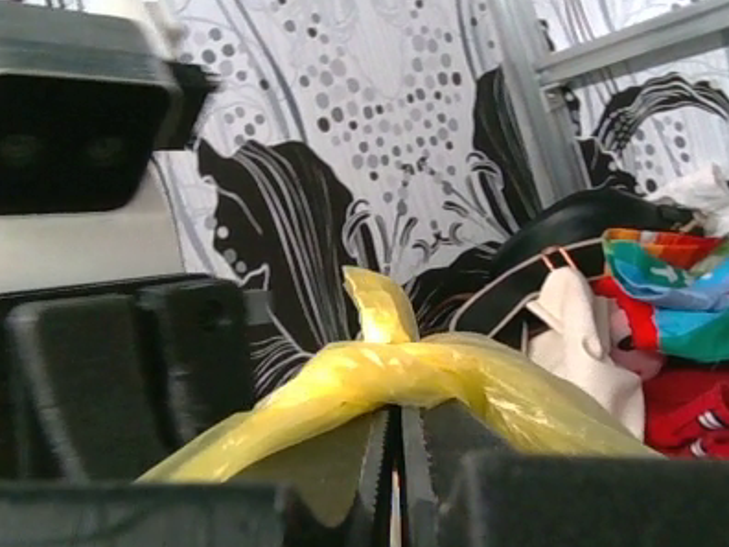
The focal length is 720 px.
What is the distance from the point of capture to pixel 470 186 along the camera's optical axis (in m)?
0.828

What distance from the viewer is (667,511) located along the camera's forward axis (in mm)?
33

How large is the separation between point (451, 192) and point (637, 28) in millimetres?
258

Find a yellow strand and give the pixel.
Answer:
(409,374)

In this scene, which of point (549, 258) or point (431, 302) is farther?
point (431, 302)

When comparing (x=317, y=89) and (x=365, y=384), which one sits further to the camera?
(x=317, y=89)

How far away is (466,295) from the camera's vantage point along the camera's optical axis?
32.39 inches

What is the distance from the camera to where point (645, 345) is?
0.596 meters

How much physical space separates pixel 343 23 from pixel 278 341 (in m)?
0.333

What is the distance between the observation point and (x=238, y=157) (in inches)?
27.14

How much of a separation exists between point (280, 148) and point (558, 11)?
0.352m

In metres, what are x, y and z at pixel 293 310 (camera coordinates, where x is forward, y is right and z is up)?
(0.725, -0.071, -0.037)

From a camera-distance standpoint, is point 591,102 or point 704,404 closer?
point 704,404

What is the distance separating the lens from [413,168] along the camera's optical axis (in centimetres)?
78.8

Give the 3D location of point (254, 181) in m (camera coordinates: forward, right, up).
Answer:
(0.699, -0.106, 0.089)

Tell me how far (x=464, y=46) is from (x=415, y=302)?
30.0cm

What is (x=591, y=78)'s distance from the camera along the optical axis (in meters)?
0.787

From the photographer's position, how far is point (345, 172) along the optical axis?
0.746m
